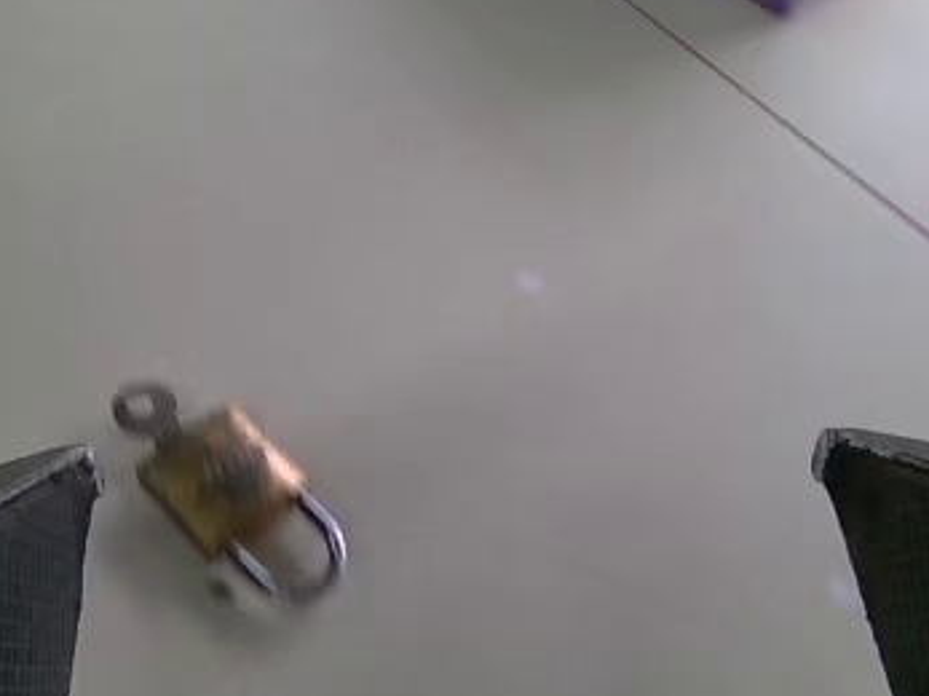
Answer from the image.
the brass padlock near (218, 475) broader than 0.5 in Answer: yes
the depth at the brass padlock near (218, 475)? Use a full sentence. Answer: The distance between the lens and the brass padlock near (218, 475) is 19.3 cm.
